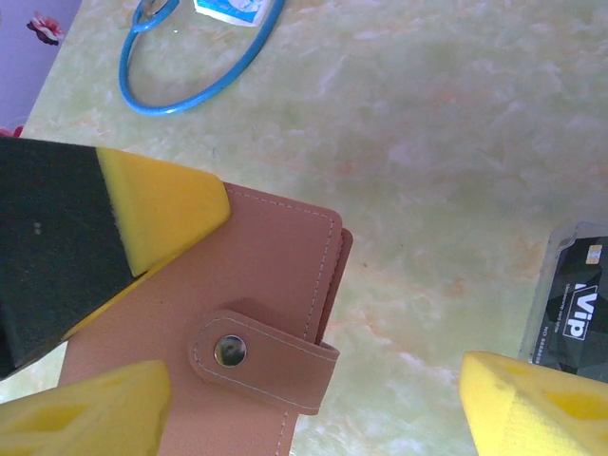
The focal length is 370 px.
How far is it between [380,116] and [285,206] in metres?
0.203

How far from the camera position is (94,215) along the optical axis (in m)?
0.093

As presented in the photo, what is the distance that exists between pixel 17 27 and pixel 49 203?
58.4 centimetres

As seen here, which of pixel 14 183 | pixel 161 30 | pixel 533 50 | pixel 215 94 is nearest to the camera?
pixel 14 183

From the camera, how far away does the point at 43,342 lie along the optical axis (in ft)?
0.295

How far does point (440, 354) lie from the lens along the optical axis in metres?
0.244

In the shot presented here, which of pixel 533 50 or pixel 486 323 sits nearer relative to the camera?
pixel 486 323

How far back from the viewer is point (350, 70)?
31.6 cm

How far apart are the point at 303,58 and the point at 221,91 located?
0.287ft

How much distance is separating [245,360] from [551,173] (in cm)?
23.6

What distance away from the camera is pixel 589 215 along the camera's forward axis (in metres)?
0.231

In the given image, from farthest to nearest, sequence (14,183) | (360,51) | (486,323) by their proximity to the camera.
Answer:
(360,51) > (486,323) > (14,183)

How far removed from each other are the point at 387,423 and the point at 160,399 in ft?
0.661

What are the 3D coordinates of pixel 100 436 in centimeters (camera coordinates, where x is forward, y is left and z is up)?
(6.6, 3.7, -3.7)

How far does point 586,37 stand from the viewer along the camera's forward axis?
0.254m

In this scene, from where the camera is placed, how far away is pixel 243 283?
0.392 feet

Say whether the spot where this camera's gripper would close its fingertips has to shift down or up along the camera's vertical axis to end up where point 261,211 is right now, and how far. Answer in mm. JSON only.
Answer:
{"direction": "up", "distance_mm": 42}

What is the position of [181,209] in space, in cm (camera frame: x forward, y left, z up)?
(10.8, 3.6, 0.6)

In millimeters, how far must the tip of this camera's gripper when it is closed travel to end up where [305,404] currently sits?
29

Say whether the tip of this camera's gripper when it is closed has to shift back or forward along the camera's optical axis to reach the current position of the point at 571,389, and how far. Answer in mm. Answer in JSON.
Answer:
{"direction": "back", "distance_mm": 22}

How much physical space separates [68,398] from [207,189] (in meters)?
0.065

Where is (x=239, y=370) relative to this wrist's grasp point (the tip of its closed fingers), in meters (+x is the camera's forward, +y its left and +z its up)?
(0.020, 0.022, -0.007)

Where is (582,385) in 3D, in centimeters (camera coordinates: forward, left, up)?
(7.1, -5.4, -3.0)

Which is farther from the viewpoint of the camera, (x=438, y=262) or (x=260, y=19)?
(x=260, y=19)

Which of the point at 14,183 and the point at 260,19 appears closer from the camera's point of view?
the point at 14,183

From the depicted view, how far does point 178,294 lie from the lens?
0.385 ft

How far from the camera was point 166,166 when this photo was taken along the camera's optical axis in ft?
0.348
